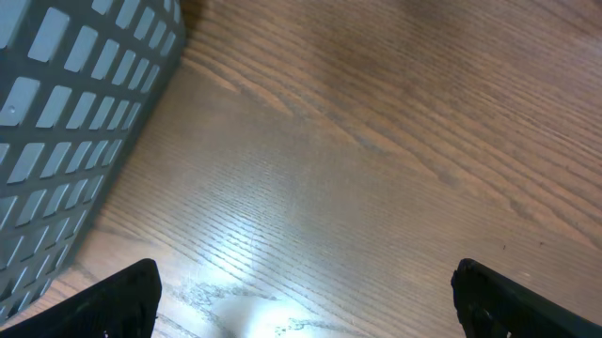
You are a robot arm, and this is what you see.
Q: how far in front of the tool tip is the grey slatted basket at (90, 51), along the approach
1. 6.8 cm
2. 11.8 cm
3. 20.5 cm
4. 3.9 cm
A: 2
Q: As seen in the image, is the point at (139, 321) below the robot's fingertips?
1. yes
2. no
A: 1
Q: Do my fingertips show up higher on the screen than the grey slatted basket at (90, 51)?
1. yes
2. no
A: 2
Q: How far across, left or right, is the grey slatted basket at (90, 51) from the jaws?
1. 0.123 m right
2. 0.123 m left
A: 2
